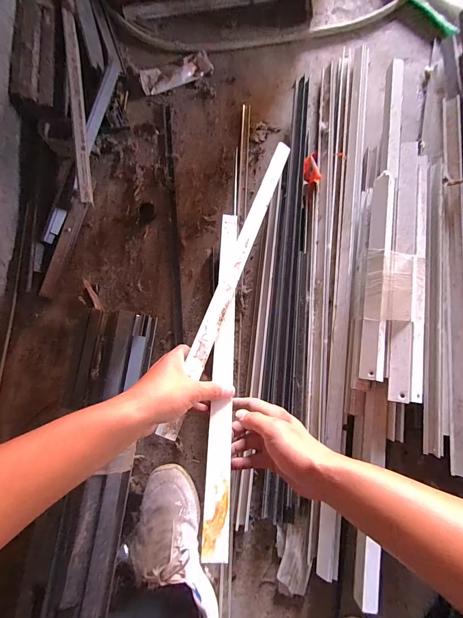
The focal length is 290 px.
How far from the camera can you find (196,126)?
73.4 cm

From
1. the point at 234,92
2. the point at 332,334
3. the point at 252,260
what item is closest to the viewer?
the point at 332,334

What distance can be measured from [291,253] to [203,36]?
27.84 inches

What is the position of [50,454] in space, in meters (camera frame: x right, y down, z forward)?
(-0.153, 0.123, 0.247)

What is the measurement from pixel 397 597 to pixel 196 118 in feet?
3.54

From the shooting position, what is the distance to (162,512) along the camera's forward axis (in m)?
0.51

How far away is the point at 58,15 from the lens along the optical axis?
666mm

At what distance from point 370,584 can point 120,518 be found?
0.40 metres

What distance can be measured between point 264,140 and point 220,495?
2.451 feet

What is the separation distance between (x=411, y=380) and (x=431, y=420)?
3.30 inches

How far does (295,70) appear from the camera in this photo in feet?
2.55

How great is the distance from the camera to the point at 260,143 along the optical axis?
72.0cm

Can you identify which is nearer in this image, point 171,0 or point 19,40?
point 19,40

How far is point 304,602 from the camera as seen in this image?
520mm

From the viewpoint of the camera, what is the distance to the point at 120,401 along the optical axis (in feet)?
0.97

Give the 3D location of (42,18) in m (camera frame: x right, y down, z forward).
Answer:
(-0.426, -0.653, 0.657)

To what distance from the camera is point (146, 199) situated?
68.1cm

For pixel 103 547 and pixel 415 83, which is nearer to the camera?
pixel 103 547

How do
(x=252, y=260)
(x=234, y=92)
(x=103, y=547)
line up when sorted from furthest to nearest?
(x=234, y=92) → (x=252, y=260) → (x=103, y=547)

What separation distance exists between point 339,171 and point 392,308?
369 millimetres

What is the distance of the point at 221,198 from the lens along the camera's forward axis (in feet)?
2.23

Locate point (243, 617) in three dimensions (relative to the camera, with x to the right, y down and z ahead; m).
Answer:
(0.022, 0.546, 0.517)

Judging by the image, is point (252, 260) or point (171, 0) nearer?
point (252, 260)
